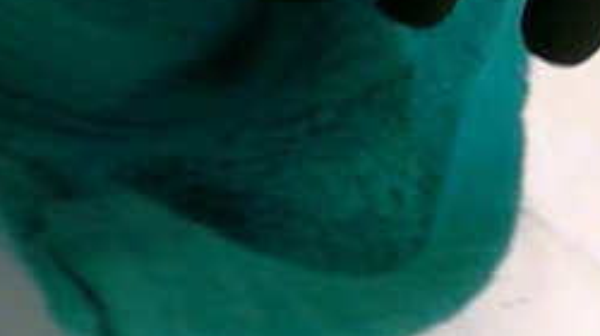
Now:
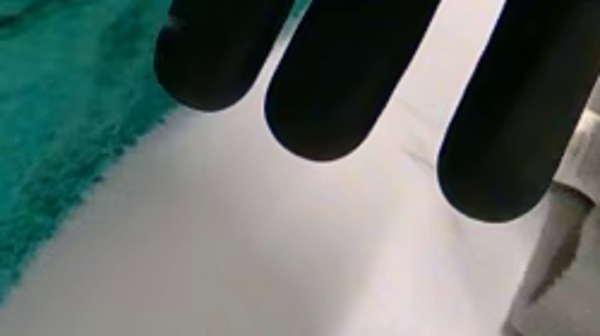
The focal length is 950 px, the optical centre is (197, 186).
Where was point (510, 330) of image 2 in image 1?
out of view
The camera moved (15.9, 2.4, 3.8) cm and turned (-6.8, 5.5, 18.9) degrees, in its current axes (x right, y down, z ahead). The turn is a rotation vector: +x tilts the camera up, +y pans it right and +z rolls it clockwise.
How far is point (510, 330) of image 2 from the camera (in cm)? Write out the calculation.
Match in image 1: out of view, so can't triangulate
Depth by eye ≈ 24.8 cm
